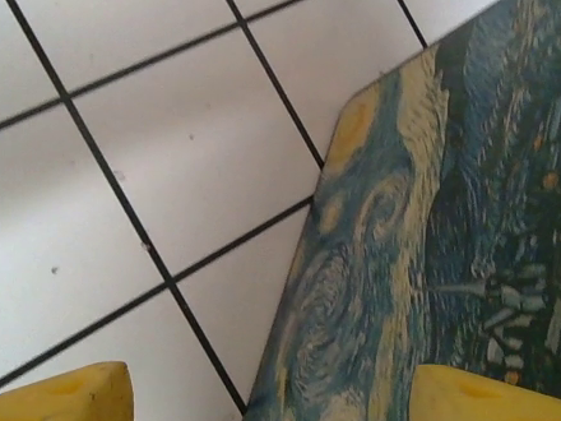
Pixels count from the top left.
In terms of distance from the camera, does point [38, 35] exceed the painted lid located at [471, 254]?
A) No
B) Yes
B
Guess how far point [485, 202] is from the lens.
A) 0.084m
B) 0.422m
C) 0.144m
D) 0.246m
C
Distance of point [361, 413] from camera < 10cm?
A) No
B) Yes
A
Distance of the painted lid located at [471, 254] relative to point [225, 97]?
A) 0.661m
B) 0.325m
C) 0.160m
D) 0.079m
C
